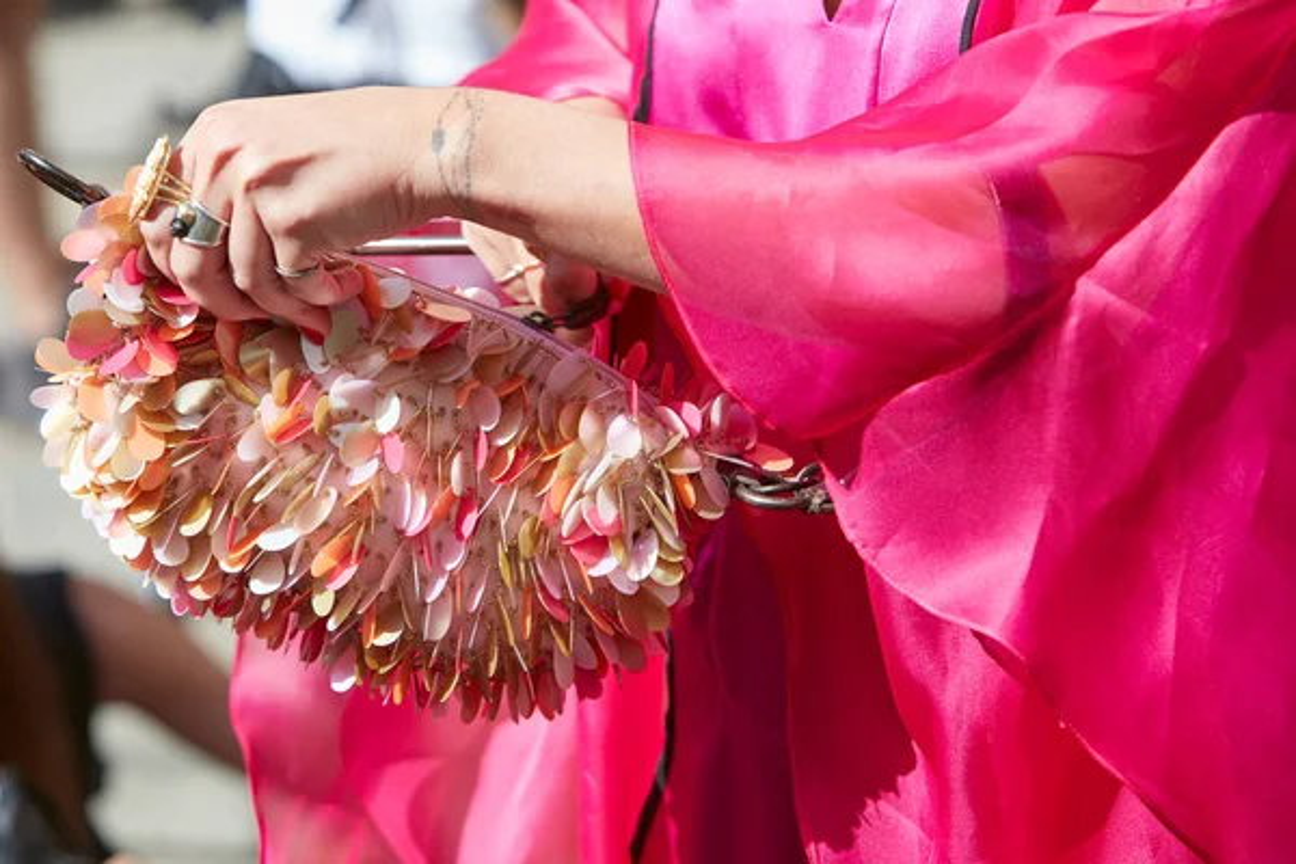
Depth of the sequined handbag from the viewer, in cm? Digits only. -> 91.8
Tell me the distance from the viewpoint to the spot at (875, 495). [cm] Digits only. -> 87.3
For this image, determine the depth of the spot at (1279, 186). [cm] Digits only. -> 85.8
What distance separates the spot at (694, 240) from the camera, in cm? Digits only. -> 84.6
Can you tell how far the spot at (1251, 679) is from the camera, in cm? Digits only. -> 87.2
